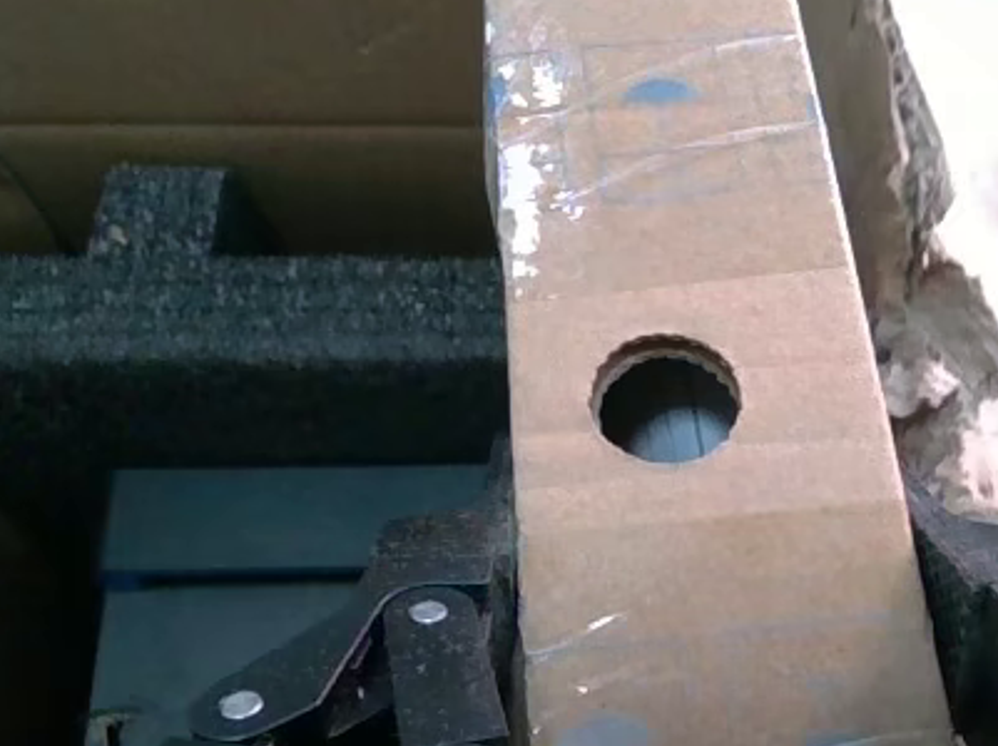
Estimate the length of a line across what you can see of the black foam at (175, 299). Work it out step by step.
Physical span ≈ 10.4 cm
Edge pixels: (150, 170), (208, 465)
Span in pixels = √((208 - 150)² + (465 - 170)²) = 301 px
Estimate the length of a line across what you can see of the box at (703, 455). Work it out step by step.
Physical span ≈ 4.8 cm
Edge pixels: (516, 475), (889, 436)
Span in pixels = √((889 - 516)² + (475 - 436)²) = 375 px
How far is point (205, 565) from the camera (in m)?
0.40
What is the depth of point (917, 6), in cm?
122.2
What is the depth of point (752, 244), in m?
0.15
